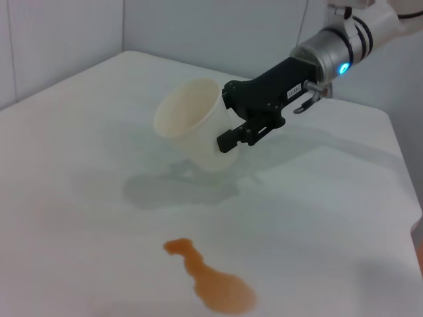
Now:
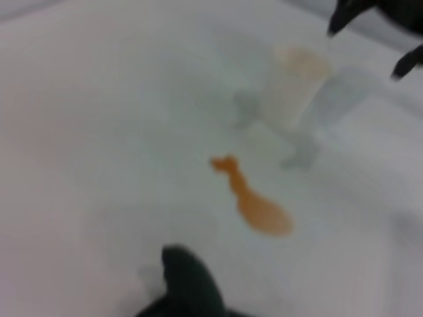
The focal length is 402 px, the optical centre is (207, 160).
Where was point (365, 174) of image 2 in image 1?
[320, 227]
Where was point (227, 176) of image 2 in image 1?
[182, 259]
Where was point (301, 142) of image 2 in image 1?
[252, 208]
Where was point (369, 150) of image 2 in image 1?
[321, 202]
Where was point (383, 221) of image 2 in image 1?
[347, 272]
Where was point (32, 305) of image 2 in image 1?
out of view
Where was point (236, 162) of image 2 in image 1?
[189, 243]
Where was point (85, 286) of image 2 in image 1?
out of view
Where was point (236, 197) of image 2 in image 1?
[194, 280]
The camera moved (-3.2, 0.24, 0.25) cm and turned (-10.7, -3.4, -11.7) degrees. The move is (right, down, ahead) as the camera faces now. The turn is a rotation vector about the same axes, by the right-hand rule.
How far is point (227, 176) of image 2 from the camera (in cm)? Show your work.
Match in image 1: (182, 259)
Lens distortion: small
Corrected for the turn = (182, 259) rotated by (10.7, 3.4, 11.7) degrees = (195, 178)
Disparity in x = 195 - 227 = -32 px
Pixels from centre = 195 - 207 = -12 px
Depth = (focal length * move right - pixels from centre * move ahead) / disparity = (402 * (-3.2) - (-12) * 0.25) / (-32) = (-1286.4 - (-3)) / (-32) = -1283.4 / (-32) = 40.1 cm
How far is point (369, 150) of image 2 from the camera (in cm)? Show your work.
Match in image 1: (321, 202)
Lens distortion: small
Corrected for the turn = (321, 202) rotated by (10.7, 3.4, 11.7) degrees = (343, 152)
Disparity in x = 343 - 369 = -26 px
Pixels from centre = 343 - 207 = 136 px
Depth = (focal length * move right - pixels from centre * move ahead) / disparity = (402 * (-3.2) - 136 * 0.25) / (-26) = (-1286.4 - 34) / (-26) = -1320.4 / (-26) = 50.8 cm
